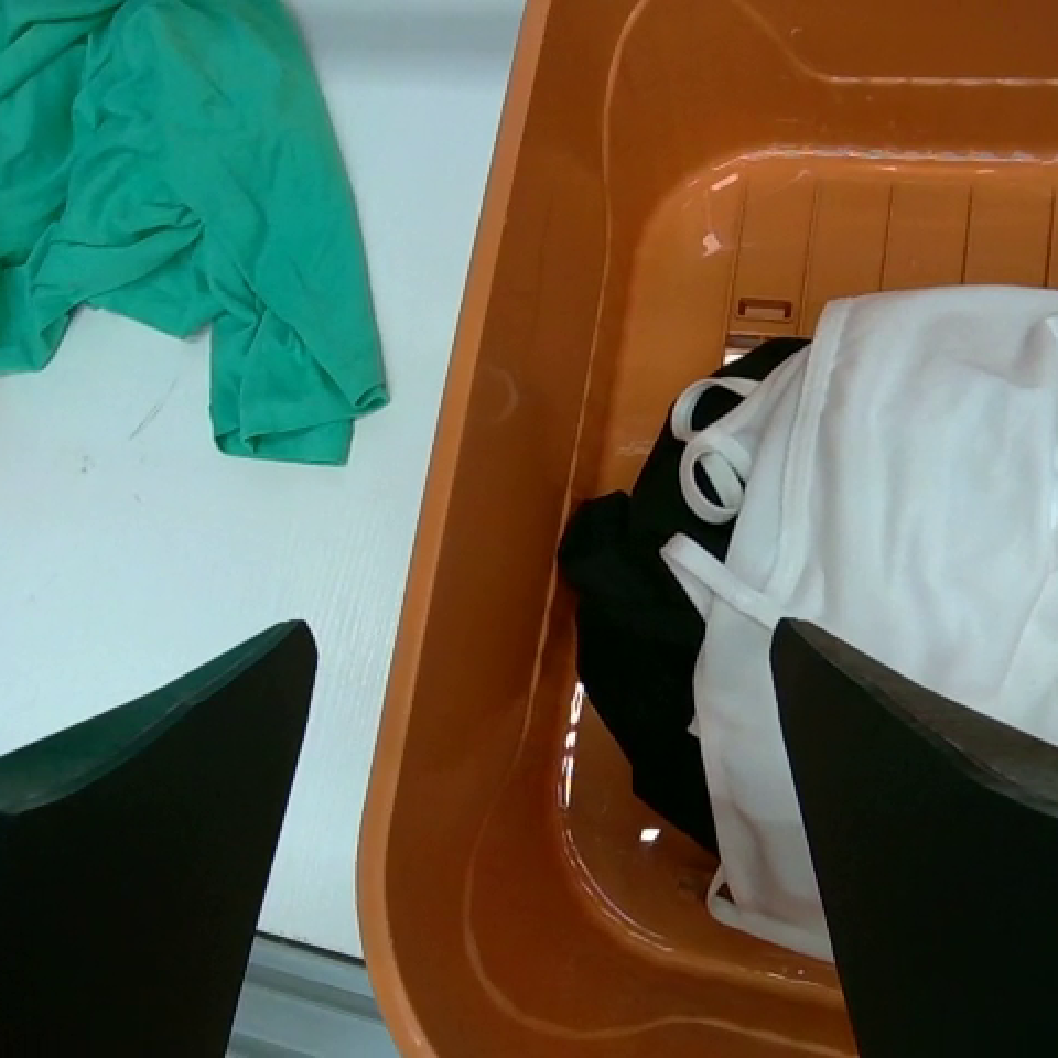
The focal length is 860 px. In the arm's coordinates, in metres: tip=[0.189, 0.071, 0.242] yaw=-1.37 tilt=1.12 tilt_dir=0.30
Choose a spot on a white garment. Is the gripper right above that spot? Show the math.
White garment: at (977, 486)
Where the gripper would land: (640, 691)
Offset right in the picture ≈ 0.108 m
Offset up in the picture ≈ 0.057 m
Picture right, in the arm's axes = (cos(yaw), sin(yaw)) = (cos(-1.37), sin(-1.37)) = (0.199, -0.980)
Picture up, in the arm's axes = (-sin(yaw), cos(yaw)) = (0.980, 0.199)
Move = offset right · picture right + offset up · picture up = 0.108 · (0.199, -0.980) + 0.057 · (0.980, 0.199) = (0.077, -0.094) m
Goal = tip + move = (0.189, 0.071) + (0.077, -0.094) = (0.266, -0.023) m
Length of the move = √(0.077² + (-0.094)²) = 0.122 m
Lined up (within 0.02 m)? 0.122 ≥ 0.02, so no
